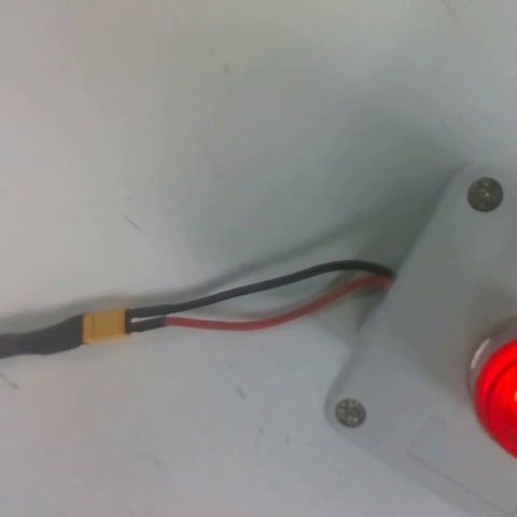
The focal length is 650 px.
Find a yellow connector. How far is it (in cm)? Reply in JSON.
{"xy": [103, 325], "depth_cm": 22.9}
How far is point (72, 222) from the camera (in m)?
0.231
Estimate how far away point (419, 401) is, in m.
0.151
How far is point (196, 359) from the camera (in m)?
0.231
